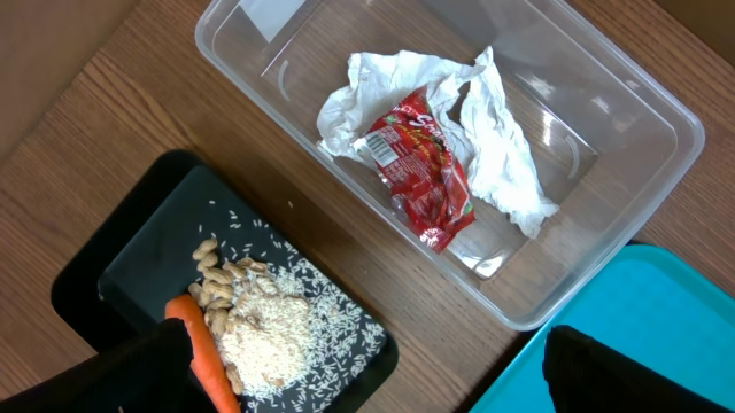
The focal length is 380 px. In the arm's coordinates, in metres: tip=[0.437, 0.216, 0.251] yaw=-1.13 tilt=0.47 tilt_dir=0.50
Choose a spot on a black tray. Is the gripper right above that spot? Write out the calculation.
Black tray: pixel (141, 271)
Going straight down, the gripper lands at: (375, 248)
Gap right in the picture: about -0.226 m
Gap up in the picture: about -0.026 m
Picture right, in the arm's axes = (cos(yaw), sin(yaw)) = (cos(-1.13), sin(-1.13)) = (0.427, -0.904)
Picture up, in the arm's axes = (-sin(yaw), cos(yaw)) = (0.904, 0.427)
Move = gap right * picture right + gap up * picture up = -0.226 * (0.427, -0.904) + (-0.026) * (0.904, 0.427) = (-0.120, 0.193) m
Goal = tip + move = (0.437, 0.216) + (-0.120, 0.193) = (0.317, 0.409) m
Distance to move = sqrt((-0.120)^2 + 0.193^2) = 0.227 m
Lined up (within 0.02 m)? 0.227 >= 0.02, so no
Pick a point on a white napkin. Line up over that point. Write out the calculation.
White napkin: pixel (488, 143)
Going straight down, the gripper lands at: (375, 248)
Gap right in the picture: about 0.095 m
Gap up in the picture: about 0.092 m
Picture right, in the arm's axes = (cos(yaw), sin(yaw)) = (cos(-1.13), sin(-1.13)) = (0.427, -0.904)
Picture up, in the arm's axes = (-sin(yaw), cos(yaw)) = (0.904, 0.427)
Move = gap right * picture right + gap up * picture up = 0.095 * (0.427, -0.904) + 0.092 * (0.904, 0.427) = (0.124, -0.047) m
Goal = tip + move = (0.437, 0.216) + (0.124, -0.047) = (0.561, 0.169) m
Distance to move = sqrt(0.124^2 + (-0.047)^2) = 0.133 m
Already lined up (within 0.02 m)? 0.133 >= 0.02, so no
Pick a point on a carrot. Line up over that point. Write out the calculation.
Carrot: pixel (182, 309)
Going straight down, the gripper lands at: (375, 248)
Gap right in the picture: about -0.172 m
Gap up in the picture: about -0.055 m
Picture right, in the arm's axes = (cos(yaw), sin(yaw)) = (cos(-1.13), sin(-1.13)) = (0.427, -0.904)
Picture up, in the arm's axes = (-sin(yaw), cos(yaw)) = (0.904, 0.427)
Move = gap right * picture right + gap up * picture up = -0.172 * (0.427, -0.904) + (-0.055) * (0.904, 0.427) = (-0.123, 0.132) m
Goal = tip + move = (0.437, 0.216) + (-0.123, 0.132) = (0.314, 0.348) m
Distance to move = sqrt((-0.123)^2 + 0.132^2) = 0.180 m
Already lined up (within 0.02 m)? 0.180 >= 0.02, so no
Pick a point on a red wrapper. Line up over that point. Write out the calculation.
Red wrapper: pixel (404, 143)
Going straight down, the gripper lands at: (375, 248)
Gap right in the picture: about 0.023 m
Gap up in the picture: about 0.088 m
Picture right, in the arm's axes = (cos(yaw), sin(yaw)) = (cos(-1.13), sin(-1.13)) = (0.427, -0.904)
Picture up, in the arm's axes = (-sin(yaw), cos(yaw)) = (0.904, 0.427)
Move = gap right * picture right + gap up * picture up = 0.023 * (0.427, -0.904) + 0.088 * (0.904, 0.427) = (0.089, 0.017) m
Goal = tip + move = (0.437, 0.216) + (0.089, 0.017) = (0.526, 0.233) m
Distance to move = sqrt(0.089^2 + 0.017^2) = 0.091 m
Already lined up (within 0.02 m)? 0.091 >= 0.02, so no
